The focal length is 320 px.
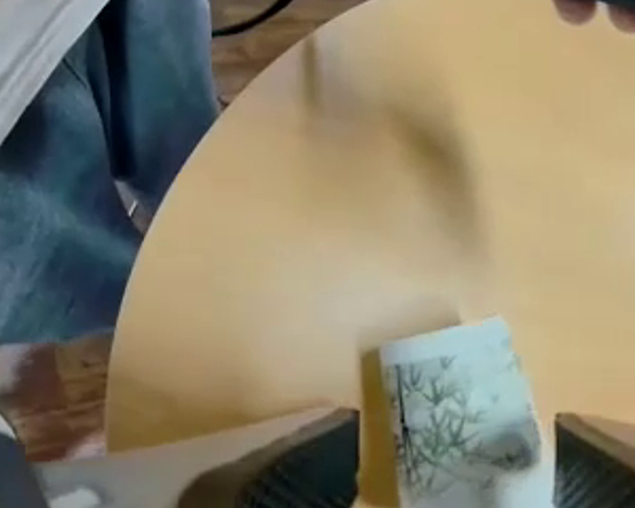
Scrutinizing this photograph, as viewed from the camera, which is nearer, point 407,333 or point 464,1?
point 407,333

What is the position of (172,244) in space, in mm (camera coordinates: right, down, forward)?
(-69, -4, 159)

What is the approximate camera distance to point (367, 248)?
16.1cm

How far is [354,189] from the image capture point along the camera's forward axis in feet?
0.55

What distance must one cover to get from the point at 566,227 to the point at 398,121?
0.13m

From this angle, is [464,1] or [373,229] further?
[464,1]

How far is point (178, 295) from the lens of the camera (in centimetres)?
15.6

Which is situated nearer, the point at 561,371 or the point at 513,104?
the point at 561,371

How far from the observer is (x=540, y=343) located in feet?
0.50

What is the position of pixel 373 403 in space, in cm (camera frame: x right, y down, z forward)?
(2.3, 7.2, 14.7)

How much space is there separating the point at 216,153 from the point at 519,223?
17.5 cm

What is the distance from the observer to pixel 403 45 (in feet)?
0.61

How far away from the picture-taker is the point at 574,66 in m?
0.20

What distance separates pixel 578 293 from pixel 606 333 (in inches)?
1.60

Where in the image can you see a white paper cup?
(460, 445)

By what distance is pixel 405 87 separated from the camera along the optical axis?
0.589ft

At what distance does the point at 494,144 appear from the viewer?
17.6 cm

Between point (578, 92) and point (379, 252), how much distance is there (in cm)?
23.3
